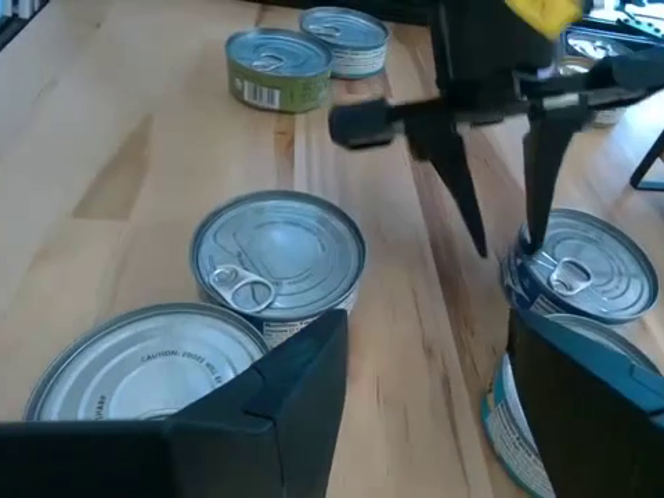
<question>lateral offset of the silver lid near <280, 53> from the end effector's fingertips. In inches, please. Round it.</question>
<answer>Left 4 inches.</answer>
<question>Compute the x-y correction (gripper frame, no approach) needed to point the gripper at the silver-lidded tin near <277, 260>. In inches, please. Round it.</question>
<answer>Left 3 inches and down 1 inch.</answer>
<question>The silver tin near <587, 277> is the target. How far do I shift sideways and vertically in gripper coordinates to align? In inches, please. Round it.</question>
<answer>It's 4 inches right and 2 inches down in the gripper's frame.</answer>
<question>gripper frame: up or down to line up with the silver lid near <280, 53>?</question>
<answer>It's up in the gripper's frame.</answer>
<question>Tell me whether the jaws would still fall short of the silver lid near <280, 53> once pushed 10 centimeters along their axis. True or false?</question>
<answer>True.</answer>
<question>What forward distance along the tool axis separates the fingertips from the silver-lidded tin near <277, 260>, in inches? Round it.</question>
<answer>4 inches.</answer>
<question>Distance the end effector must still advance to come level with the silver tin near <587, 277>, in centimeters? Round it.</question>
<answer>14 centimeters.</answer>
